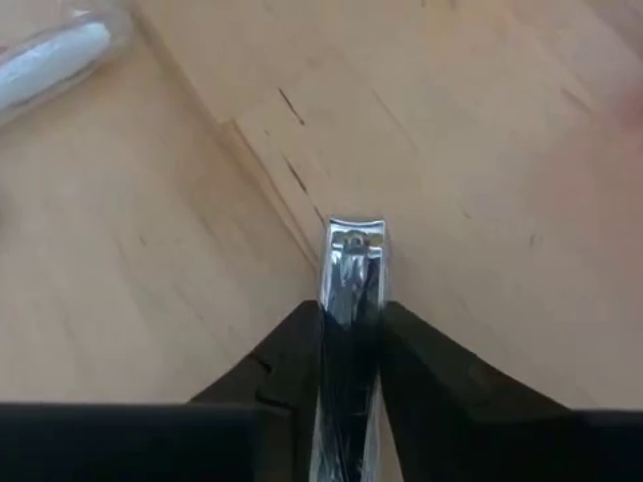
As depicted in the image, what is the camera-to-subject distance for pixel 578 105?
0.111m

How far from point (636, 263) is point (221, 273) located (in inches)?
3.89

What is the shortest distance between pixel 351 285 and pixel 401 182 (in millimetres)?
30

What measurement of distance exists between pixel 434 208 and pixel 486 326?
3.0 centimetres

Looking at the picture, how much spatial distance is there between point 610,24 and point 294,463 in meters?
0.130

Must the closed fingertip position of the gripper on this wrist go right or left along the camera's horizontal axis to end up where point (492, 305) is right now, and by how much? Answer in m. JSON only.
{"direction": "right", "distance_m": 0.031}

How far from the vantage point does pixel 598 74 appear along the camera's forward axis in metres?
0.112

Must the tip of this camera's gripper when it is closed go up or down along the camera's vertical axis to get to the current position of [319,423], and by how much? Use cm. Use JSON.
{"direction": "down", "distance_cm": 2.1}

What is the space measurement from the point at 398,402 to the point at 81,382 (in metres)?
0.075

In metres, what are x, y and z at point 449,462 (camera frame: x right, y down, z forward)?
(0.018, 0.032, 0.062)

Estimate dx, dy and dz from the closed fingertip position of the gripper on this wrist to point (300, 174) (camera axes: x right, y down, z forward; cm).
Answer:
(-1.4, -3.6, 0.2)

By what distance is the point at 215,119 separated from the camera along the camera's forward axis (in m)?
0.115

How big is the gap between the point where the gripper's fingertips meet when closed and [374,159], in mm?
40

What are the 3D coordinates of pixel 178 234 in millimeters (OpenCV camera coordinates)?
(-36, -2, 109)

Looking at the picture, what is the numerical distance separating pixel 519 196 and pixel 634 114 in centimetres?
3.7

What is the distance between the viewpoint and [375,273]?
9.9cm

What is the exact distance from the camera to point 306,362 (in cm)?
7.4

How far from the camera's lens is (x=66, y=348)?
105mm

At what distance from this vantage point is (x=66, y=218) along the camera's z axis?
0.111m

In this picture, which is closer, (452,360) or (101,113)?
(452,360)

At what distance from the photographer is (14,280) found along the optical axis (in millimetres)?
109

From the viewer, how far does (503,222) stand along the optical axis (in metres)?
0.106

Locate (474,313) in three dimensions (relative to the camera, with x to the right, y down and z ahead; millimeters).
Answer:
(36, 17, 102)

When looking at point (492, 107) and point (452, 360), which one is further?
point (492, 107)
